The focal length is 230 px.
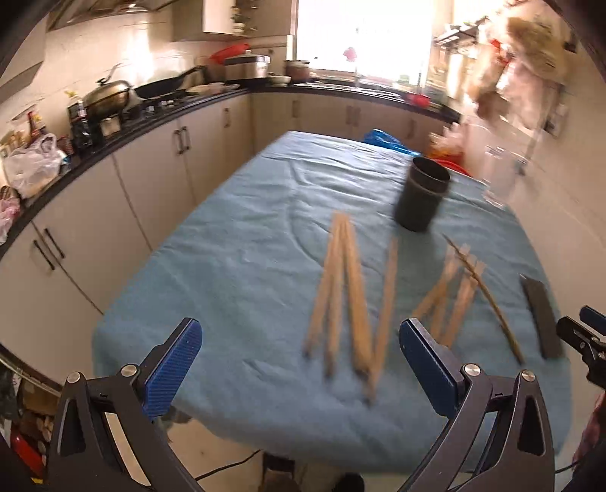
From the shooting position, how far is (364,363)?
193mm

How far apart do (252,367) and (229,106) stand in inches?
57.80

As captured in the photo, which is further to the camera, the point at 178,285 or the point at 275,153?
the point at 275,153

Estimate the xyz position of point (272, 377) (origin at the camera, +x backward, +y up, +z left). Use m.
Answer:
(-0.185, -0.111, 0.026)

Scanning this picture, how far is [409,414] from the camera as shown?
0.515 ft

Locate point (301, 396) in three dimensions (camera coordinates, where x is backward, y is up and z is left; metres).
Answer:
(-0.173, -0.123, 0.000)

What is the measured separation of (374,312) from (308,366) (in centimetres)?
9.5

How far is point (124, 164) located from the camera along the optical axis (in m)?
0.65

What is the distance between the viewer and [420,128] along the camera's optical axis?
1.21 meters

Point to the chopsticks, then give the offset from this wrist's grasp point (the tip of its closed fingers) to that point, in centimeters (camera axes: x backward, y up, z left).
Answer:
(358, 296), offset (-11.9, -1.4, -6.3)

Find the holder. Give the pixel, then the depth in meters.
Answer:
(422, 193), 0.296 meters

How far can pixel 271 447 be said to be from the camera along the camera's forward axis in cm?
14.1

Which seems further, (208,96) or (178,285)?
(208,96)

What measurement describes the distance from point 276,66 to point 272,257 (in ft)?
6.83

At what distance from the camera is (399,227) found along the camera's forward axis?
0.35 m

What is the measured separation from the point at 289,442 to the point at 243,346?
0.330 feet

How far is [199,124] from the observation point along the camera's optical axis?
1.00 metres

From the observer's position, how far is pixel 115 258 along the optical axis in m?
0.72

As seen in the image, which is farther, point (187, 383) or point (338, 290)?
point (338, 290)
